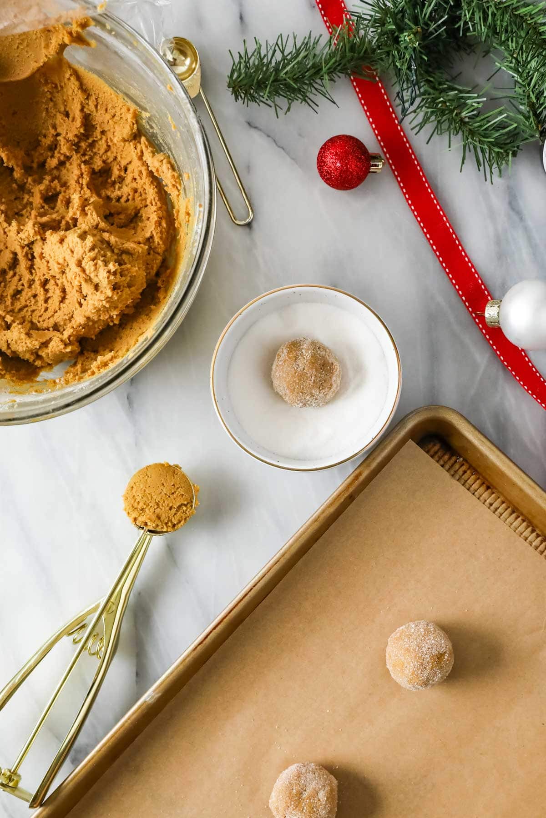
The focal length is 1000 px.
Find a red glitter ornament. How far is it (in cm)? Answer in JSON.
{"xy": [346, 162], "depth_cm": 55.9}
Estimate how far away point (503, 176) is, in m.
0.589
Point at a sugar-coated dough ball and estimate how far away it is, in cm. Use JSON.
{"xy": [419, 655], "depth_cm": 54.6}
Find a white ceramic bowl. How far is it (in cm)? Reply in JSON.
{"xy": [269, 308], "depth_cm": 55.9}
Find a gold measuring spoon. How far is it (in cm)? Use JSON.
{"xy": [192, 84], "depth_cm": 57.3}
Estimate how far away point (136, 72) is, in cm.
53.2
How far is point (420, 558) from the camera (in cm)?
57.5
